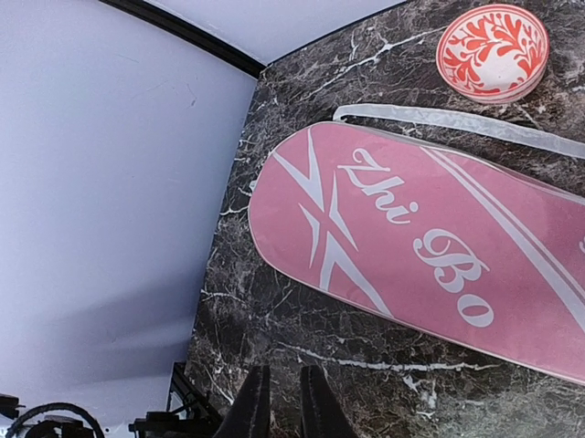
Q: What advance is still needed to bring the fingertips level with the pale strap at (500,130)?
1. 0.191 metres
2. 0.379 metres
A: 1
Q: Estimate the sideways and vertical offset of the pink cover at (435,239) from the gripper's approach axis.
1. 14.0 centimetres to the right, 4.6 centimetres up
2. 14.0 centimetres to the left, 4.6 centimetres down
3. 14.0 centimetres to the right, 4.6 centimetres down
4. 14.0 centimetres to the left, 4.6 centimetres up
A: 3
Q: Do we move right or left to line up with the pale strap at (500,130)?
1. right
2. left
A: 1
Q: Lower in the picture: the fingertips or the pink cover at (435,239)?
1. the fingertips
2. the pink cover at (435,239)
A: 1
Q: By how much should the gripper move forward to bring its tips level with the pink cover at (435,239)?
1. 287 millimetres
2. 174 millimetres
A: 2
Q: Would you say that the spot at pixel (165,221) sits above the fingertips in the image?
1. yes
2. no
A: 1
